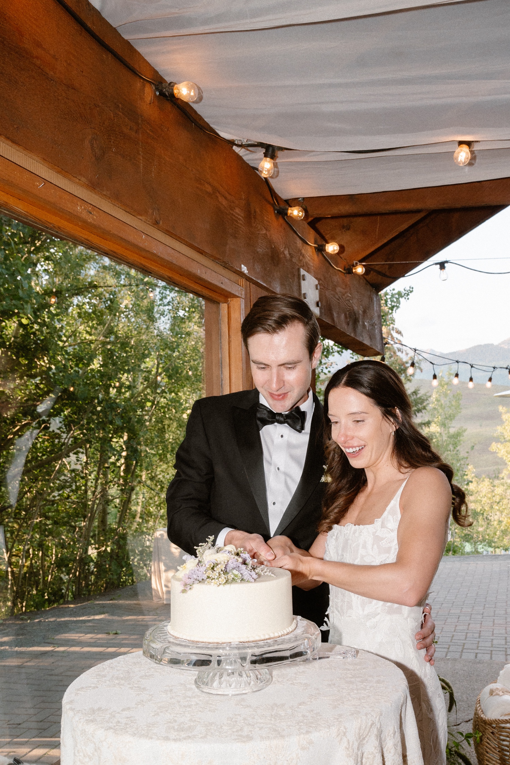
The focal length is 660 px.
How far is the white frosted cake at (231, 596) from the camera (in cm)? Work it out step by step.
Endpoints: (171, 590), (291, 590)
True span ~ 25.0 cm
Span in the image = 291 - 171 = 120 px
Depth = focal length * true span / span in the image = 660 * 25.0 / 120 = 137.5 cm
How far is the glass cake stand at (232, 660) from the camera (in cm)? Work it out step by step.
Endpoints: (142, 652), (320, 645)
True span ~ 35.6 cm
Span in the image = sqrt((320 - 142)**2 + (652 - 645)**2) = 178 px
Depth = focal length * true span / span in the image = 660 * 35.6 / 178 = 132.0 cm
